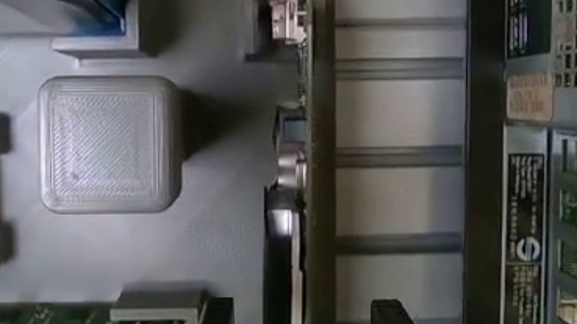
If I tell someone standing where the camera is to look right of the grey square block seen at 110,144 to find the memory stick seen at 14,320, is that correct advice?
No

On which side should I place a label so it sits over the memory stick seen at 14,320, right or left?
Left

If the memory stick seen at 14,320 and the grey square block seen at 110,144 swapped places, would the memory stick seen at 14,320 look smaller to the camera afterward?
No

If this photo were rotated 180 degrees, which would then sit nearer the bottom edge, the grey square block seen at 110,144 or the memory stick seen at 14,320?
The grey square block

